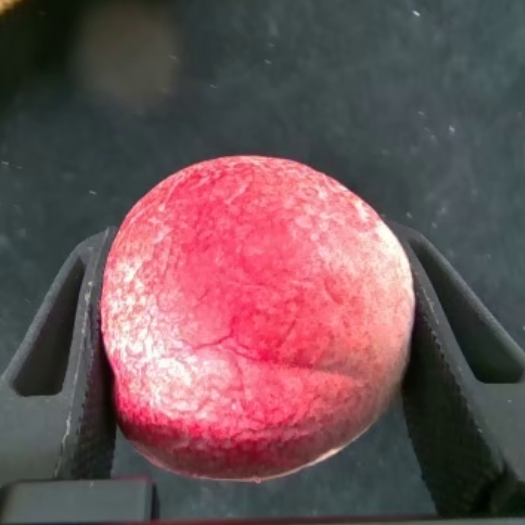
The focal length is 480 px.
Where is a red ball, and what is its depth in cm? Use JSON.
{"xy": [256, 307], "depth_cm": 8.1}
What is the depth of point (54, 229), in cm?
14.0
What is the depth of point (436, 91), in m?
0.19
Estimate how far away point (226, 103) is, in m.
0.16
